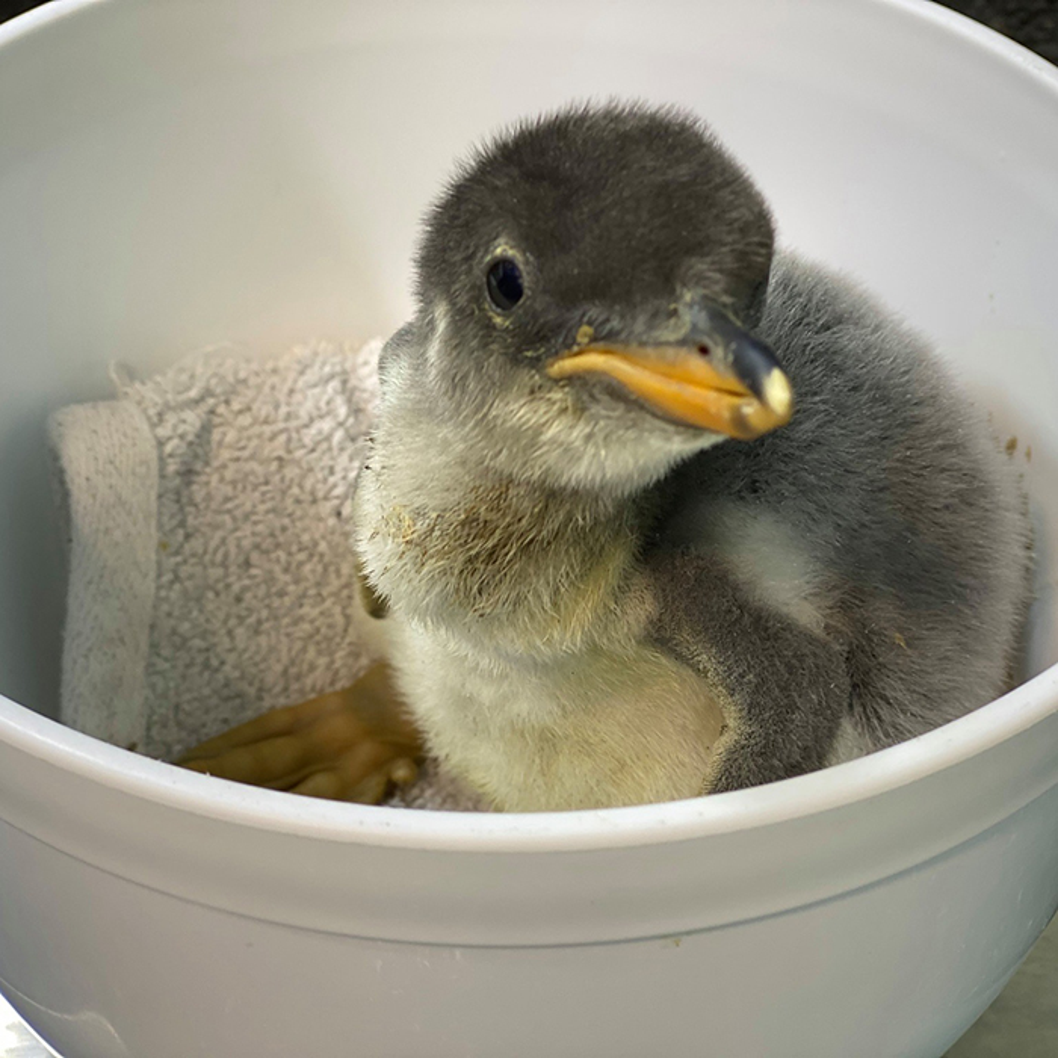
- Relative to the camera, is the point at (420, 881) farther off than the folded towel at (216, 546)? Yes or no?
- No
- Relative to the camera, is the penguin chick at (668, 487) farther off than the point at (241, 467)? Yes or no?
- No
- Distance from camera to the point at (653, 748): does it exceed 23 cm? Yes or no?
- Yes
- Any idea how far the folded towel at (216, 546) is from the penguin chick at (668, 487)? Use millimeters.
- 174 mm
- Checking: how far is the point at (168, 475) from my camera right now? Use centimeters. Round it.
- 50 cm
